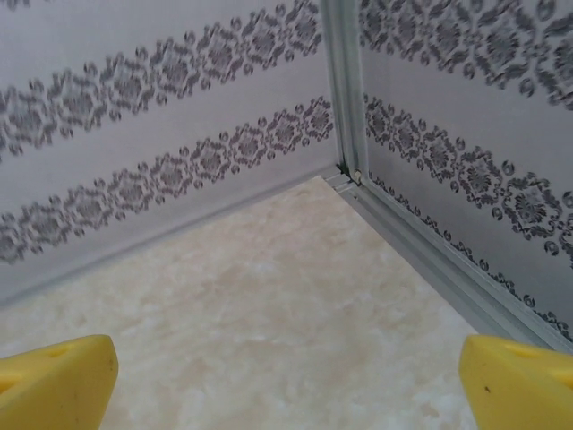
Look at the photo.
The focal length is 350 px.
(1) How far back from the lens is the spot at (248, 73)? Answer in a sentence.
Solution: From where the picture was taken, the spot at (248, 73) is about 44.0 centimetres away.
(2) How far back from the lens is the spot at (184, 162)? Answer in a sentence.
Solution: From where the picture was taken, the spot at (184, 162) is about 46.9 centimetres away.
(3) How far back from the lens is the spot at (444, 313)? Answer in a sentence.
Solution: From where the picture was taken, the spot at (444, 313) is about 33.4 centimetres away.
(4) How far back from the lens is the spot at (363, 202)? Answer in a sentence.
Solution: From where the picture was taken, the spot at (363, 202) is about 50.2 centimetres away.
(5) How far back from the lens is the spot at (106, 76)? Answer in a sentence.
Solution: From where the picture was taken, the spot at (106, 76) is about 38.0 centimetres away.
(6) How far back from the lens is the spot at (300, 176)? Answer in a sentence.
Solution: From where the picture was taken, the spot at (300, 176) is about 55.1 centimetres away.
